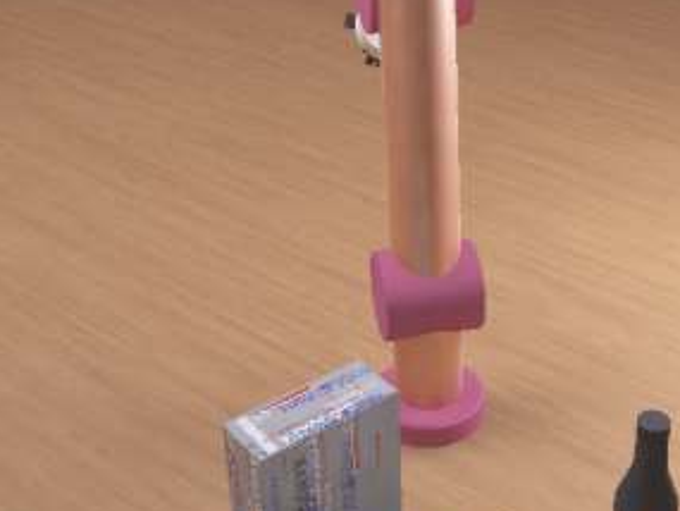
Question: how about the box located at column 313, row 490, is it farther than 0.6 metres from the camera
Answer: yes

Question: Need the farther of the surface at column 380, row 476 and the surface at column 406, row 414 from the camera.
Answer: It would be the surface at column 406, row 414.

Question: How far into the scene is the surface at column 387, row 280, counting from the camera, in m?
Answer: The depth is 1.35 metres.

